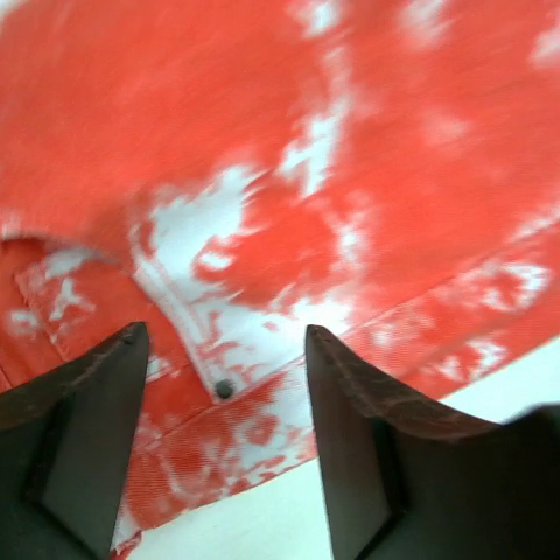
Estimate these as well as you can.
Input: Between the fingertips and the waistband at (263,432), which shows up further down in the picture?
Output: In the picture, the waistband at (263,432) appears further down.
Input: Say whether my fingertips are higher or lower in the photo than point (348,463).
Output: The fingertips are higher in the photo.
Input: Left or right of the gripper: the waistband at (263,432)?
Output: From what I can see, right.
